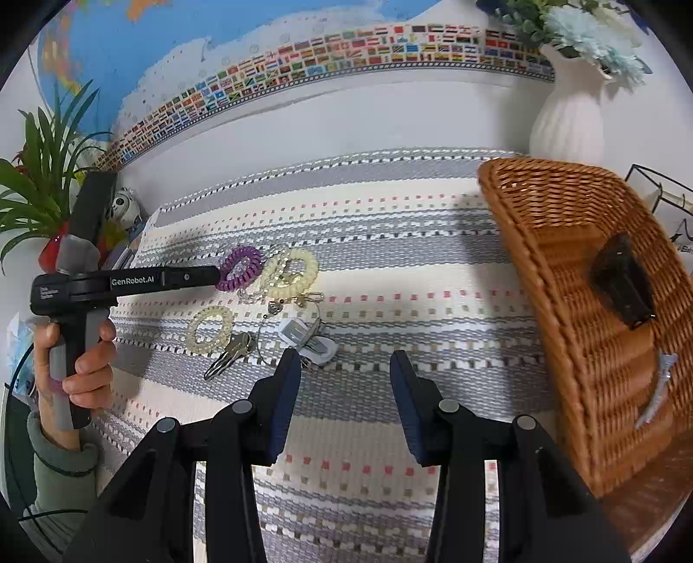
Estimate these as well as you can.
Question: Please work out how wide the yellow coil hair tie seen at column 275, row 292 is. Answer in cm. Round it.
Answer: roughly 5 cm

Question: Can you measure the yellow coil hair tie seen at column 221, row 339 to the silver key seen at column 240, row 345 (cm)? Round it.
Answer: I get 3 cm.

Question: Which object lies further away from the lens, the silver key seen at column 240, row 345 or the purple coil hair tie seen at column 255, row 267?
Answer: The purple coil hair tie is further.

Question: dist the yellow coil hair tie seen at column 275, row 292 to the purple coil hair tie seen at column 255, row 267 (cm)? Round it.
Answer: Approximately 4 cm.

